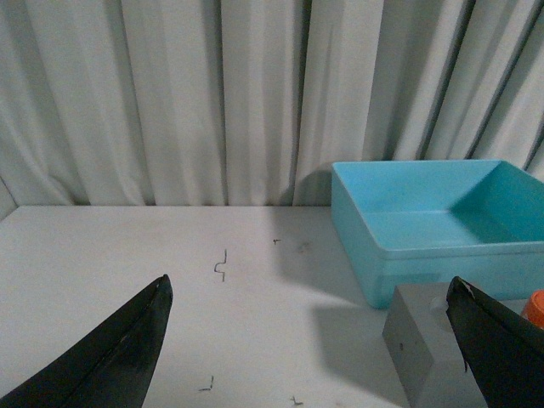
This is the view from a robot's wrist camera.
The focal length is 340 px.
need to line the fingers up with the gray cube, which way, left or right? Pretty sure it's right.
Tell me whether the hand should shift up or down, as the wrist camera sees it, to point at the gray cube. Shift down, then it points at the gray cube.
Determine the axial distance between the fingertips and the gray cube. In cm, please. Estimated 13.0 cm.
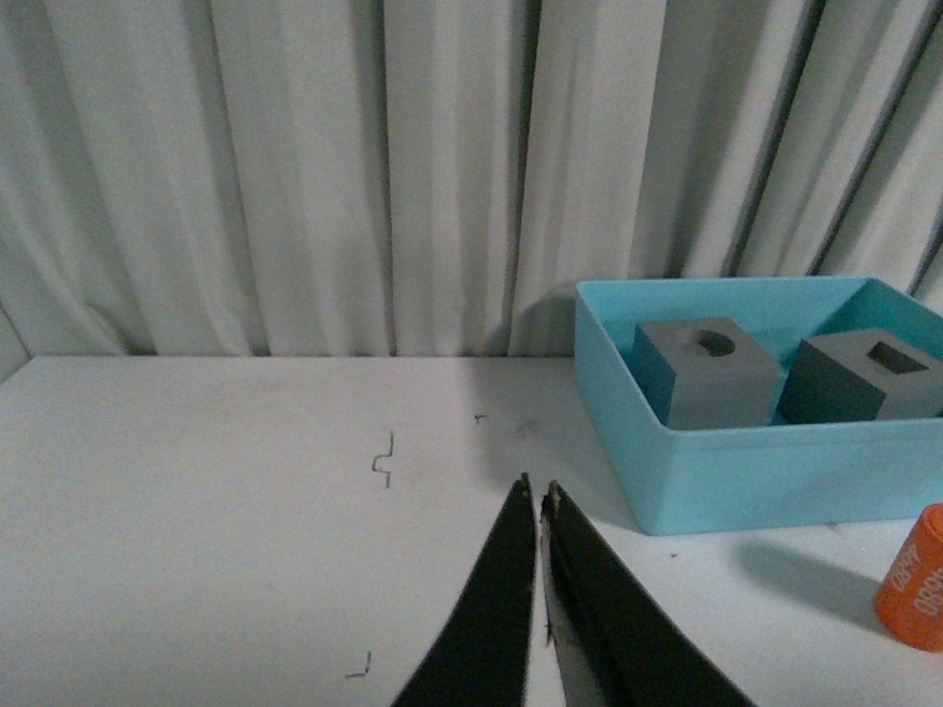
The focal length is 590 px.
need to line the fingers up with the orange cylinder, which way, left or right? Pretty sure it's right.
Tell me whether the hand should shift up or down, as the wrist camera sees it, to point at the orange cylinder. Shift down, then it points at the orange cylinder.
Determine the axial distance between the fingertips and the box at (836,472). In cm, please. Estimated 23.5 cm.
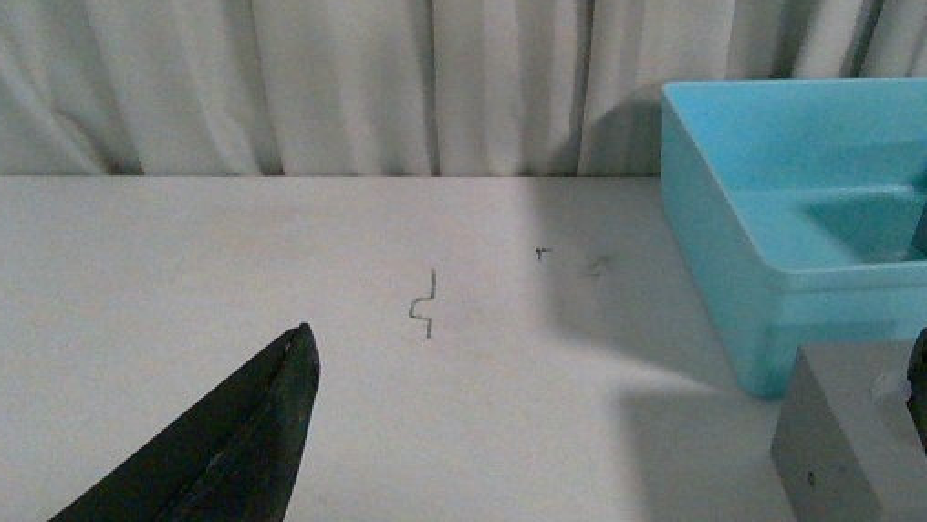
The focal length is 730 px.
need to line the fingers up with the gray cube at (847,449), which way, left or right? Pretty sure it's right.
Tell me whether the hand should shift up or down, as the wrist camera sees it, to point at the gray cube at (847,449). Shift down, then it points at the gray cube at (847,449).
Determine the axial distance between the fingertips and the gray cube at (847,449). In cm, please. Estimated 13.0 cm.
